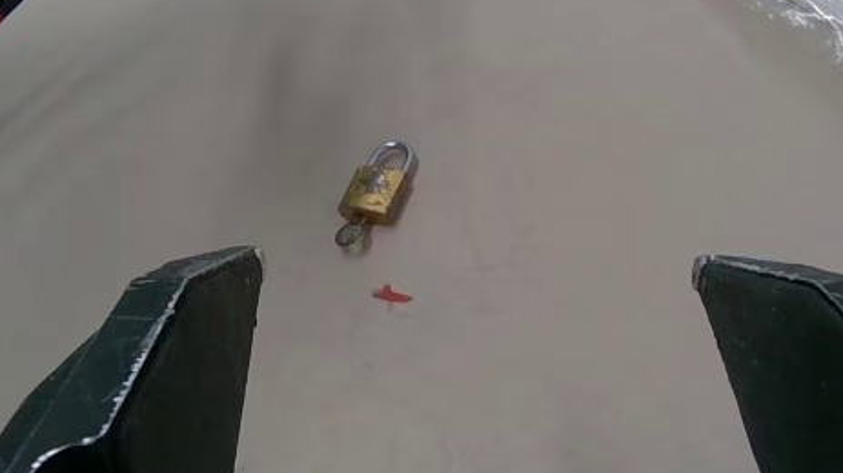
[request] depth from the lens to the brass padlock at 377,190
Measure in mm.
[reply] 289
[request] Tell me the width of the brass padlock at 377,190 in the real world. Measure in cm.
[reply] 2.3
